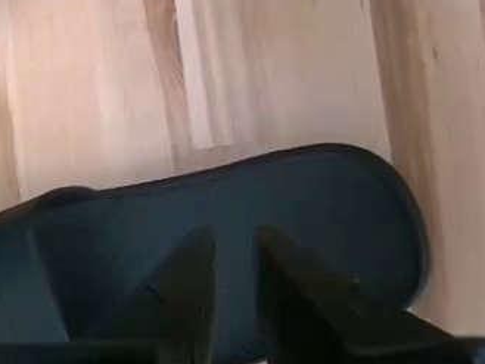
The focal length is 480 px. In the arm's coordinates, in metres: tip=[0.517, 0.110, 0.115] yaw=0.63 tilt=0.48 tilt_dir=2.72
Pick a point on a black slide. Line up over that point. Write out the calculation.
Black slide: pixel (21, 277)
Going straight down, the gripper lands at: (275, 214)
Error right in the picture ≈ -0.088 m
Error up in the picture ≈ -0.022 m
Picture right, in the arm's axes = (cos(yaw), sin(yaw)) = (cos(0.63), sin(0.63)) = (0.808, 0.589)
Picture up, in the arm's axes = (-sin(yaw), cos(yaw)) = (-0.589, 0.808)
Move = error right × picture right + error up × picture up = -0.088 × (0.808, 0.589) + (-0.022) × (-0.589, 0.808) = (-0.058, -0.070) m
New position = tip + move = (0.517, 0.110) + (-0.058, -0.070) = (0.459, 0.040) m
Distance to move = √((-0.058)² + (-0.070)²) = 0.091 m
Lined up before moving (within 0.02 m)? 0.091 ≥ 0.02, so no
